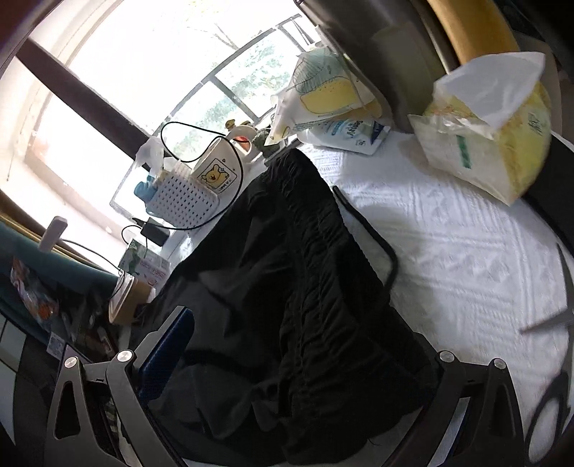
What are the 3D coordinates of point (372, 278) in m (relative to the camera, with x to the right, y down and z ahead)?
(0.049, 0.018, 0.115)

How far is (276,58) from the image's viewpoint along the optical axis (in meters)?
1.467

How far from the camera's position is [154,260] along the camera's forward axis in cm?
42.9

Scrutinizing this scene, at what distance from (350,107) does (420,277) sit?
162 millimetres

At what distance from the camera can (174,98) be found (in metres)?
1.424

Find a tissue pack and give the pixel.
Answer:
[495, 133]

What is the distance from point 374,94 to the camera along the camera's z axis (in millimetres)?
146

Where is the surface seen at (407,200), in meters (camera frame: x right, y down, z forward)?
(0.089, -0.033, 0.140)

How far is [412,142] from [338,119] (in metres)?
0.088

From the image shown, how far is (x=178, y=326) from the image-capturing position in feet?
0.294

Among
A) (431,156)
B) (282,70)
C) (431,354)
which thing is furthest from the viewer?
(282,70)

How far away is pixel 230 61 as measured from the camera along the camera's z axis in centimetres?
137.6

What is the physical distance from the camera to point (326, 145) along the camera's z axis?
0.235 metres

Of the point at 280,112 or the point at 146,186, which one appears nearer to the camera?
the point at 280,112

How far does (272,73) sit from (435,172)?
2079 millimetres

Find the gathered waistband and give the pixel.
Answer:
[312,273]

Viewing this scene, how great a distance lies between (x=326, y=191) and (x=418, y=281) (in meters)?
0.099

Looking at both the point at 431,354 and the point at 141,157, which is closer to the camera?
the point at 431,354

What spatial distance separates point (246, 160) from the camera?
1.283ft
